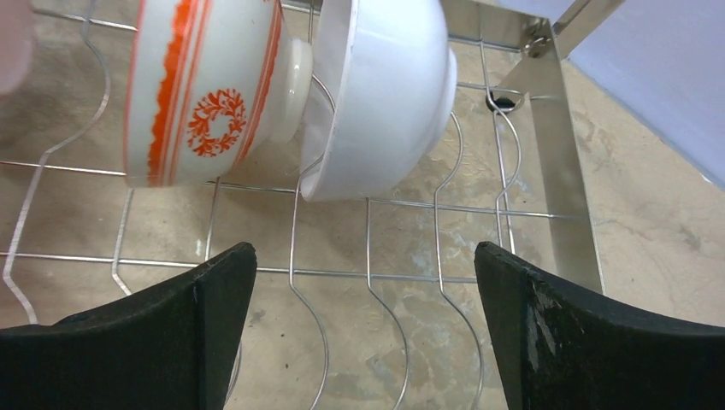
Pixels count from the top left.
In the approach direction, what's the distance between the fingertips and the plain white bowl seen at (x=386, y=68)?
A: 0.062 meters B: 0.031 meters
B
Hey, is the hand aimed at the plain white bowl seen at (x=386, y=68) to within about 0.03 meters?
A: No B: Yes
A
